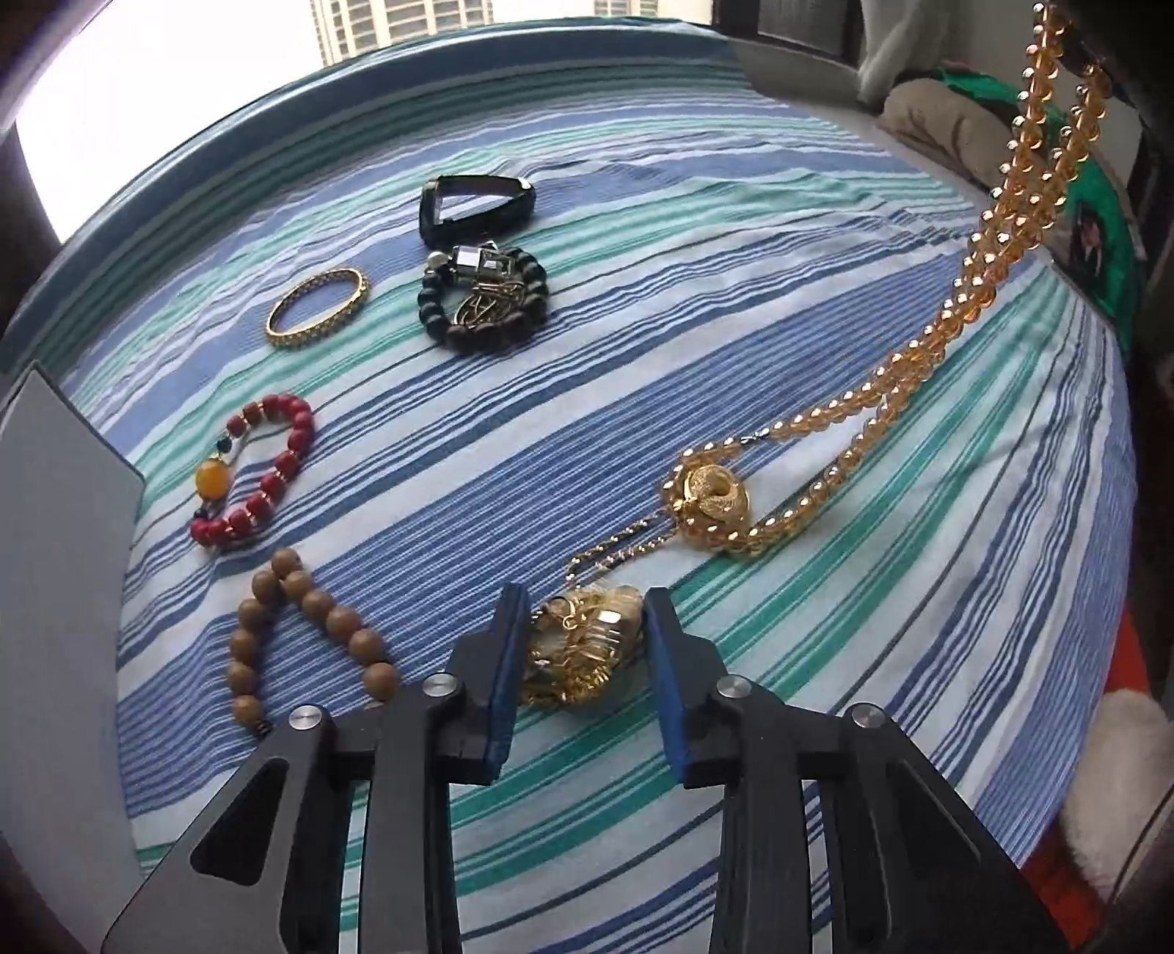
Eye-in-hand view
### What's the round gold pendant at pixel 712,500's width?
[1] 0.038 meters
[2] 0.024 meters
[2] 0.024 meters

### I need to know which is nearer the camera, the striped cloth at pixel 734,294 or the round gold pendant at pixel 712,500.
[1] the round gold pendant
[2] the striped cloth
[1] the round gold pendant

